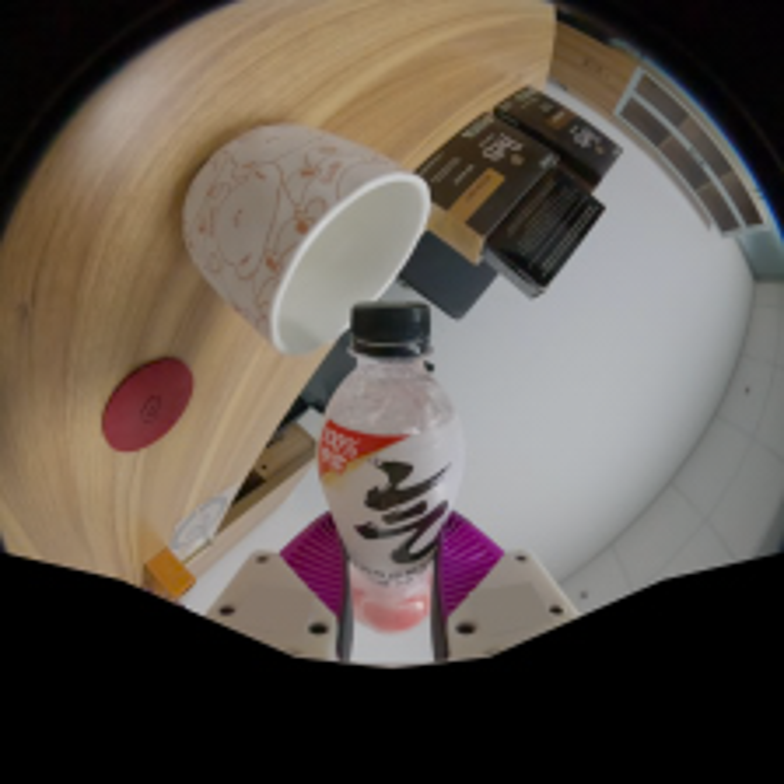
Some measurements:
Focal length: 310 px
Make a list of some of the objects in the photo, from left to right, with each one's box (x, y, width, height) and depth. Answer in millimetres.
- red round coaster: [102, 357, 90, 95]; 166 mm
- white patterned cup: [182, 126, 248, 228]; 72 mm
- black box: [416, 116, 144, 146]; 227 mm
- black box: [483, 172, 123, 126]; 227 mm

